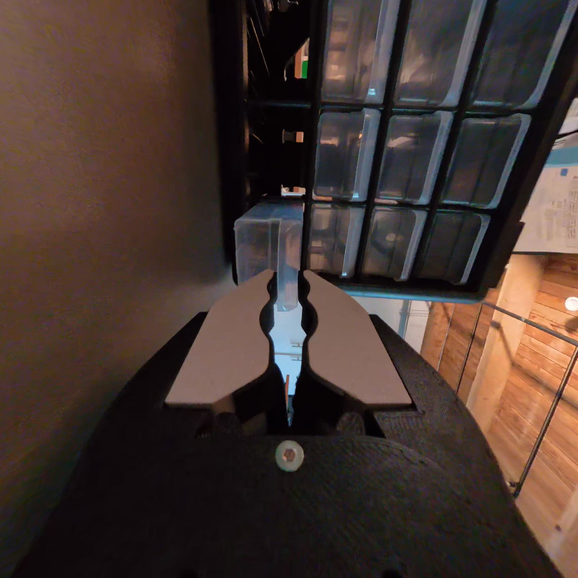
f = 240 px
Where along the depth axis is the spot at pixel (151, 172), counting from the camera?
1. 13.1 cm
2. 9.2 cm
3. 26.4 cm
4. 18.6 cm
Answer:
2
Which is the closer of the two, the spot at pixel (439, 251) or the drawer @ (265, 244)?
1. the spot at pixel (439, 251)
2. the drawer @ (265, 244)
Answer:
2
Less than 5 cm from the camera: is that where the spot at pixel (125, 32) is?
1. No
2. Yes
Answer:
1
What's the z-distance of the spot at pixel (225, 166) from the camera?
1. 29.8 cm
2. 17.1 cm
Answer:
2
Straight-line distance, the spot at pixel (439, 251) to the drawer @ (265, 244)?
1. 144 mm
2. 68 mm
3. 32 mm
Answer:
1
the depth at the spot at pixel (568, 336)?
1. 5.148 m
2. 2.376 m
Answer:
2
